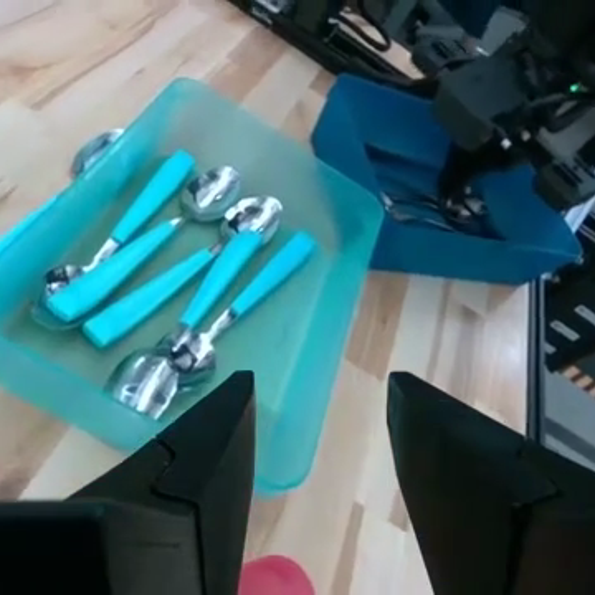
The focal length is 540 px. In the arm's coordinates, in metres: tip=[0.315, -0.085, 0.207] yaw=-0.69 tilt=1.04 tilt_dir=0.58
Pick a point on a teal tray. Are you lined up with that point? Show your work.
Teal tray: pixel (45, 364)
Going straight down, the gripper lands at: (97, 563)
Gap right in the picture ≈ -0.050 m
Gap up in the picture ≈ 0.073 m
Picture right, in the arm's axes = (cos(yaw), sin(yaw)) = (cos(-0.69), sin(-0.69)) = (0.771, -0.637)
Picture up, in the arm's axes = (-sin(yaw), cos(yaw)) = (0.637, 0.771)
Move = gap right × picture right + gap up × picture up = -0.050 × (0.771, -0.637) + 0.073 × (0.637, 0.771) = (0.008, 0.088) m
Goal = tip + move = (0.315, -0.085) + (0.008, 0.088) = (0.323, 0.003) m
Length of the move = √(0.008² + 0.088²) = 0.088 m
Lined up (within 0.02 m)? 0.088 ≥ 0.02, so no
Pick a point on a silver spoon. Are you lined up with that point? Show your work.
Silver spoon: pixel (252, 217)
Going straight down, the gripper lands at: (97, 563)
Gap right in the picture ≈ 0.067 m
Gap up in the picture ≈ 0.247 m
Picture right, in the arm's axes = (cos(yaw), sin(yaw)) = (cos(-0.69), sin(-0.69)) = (0.771, -0.637)
Picture up, in the arm's axes = (-sin(yaw), cos(yaw)) = (0.637, 0.771)
Move = gap right × picture right + gap up × picture up = 0.067 × (0.771, -0.637) + 0.247 × (0.637, 0.771) = (0.209, 0.148) m
Goal = tip + move = (0.315, -0.085) + (0.209, 0.148) = (0.524, 0.063) m
Length of the move = √(0.209² + 0.148²) = 0.256 m
Lined up (within 0.02 m)? 0.256 ≥ 0.02, so no
